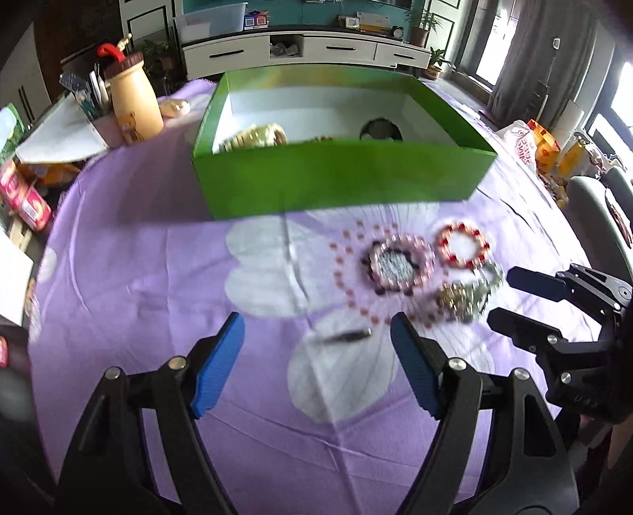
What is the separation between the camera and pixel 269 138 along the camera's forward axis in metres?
0.208

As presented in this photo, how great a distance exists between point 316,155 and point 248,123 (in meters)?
0.186

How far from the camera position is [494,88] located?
139.7 centimetres

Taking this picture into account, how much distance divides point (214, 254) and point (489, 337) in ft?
0.795

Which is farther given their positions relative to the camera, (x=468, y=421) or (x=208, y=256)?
(x=208, y=256)

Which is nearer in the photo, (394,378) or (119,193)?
(394,378)

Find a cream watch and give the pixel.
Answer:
(253, 136)

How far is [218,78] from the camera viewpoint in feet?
4.304

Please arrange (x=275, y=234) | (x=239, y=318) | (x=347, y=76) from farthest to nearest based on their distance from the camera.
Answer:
(x=347, y=76)
(x=275, y=234)
(x=239, y=318)

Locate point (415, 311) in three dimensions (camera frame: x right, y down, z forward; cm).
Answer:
(7.6, 4.6, 17.2)

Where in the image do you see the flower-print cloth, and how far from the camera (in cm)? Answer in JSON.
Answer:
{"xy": [159, 277], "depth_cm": 16.8}

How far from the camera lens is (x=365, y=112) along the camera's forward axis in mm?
319

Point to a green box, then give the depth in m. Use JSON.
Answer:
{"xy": [340, 178], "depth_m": 0.185}

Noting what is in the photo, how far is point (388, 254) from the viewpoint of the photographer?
19.8 cm

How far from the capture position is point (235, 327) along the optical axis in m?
0.104

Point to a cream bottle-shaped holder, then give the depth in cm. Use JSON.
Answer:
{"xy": [133, 103], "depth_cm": 21.6}

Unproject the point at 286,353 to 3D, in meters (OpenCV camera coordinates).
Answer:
(-0.020, 0.068, 0.150)

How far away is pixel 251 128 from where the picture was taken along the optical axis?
247 mm

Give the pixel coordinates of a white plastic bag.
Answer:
(522, 143)

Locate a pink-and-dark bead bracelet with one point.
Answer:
[398,263]

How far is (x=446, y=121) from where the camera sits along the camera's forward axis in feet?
0.794

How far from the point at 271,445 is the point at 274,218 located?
0.580 ft

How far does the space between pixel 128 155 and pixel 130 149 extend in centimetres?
1.5
